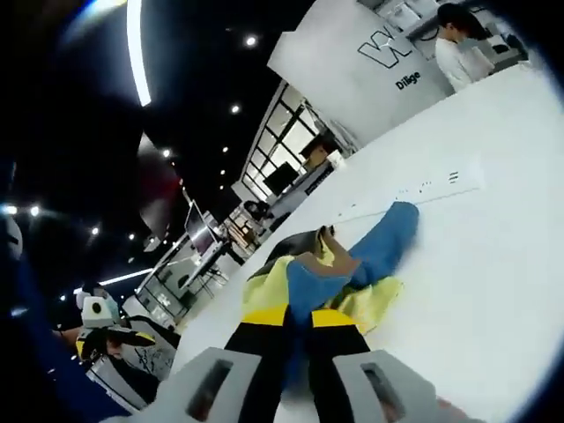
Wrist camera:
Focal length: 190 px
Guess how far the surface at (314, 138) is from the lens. Somewhere near 139.0 inches.
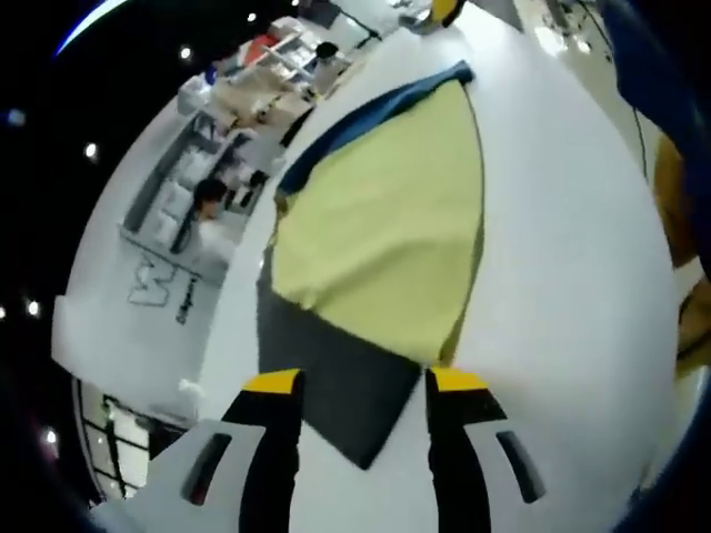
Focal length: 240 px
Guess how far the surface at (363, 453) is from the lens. Somewhere near 5.0 inches.
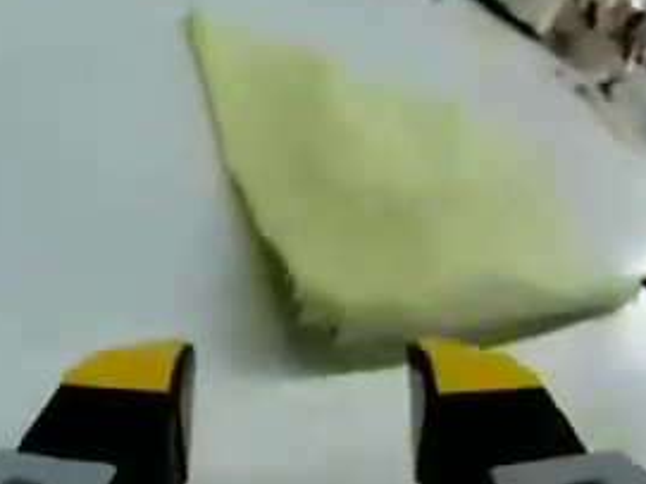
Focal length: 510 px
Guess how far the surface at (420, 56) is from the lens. Somewhere near 20.4 inches.
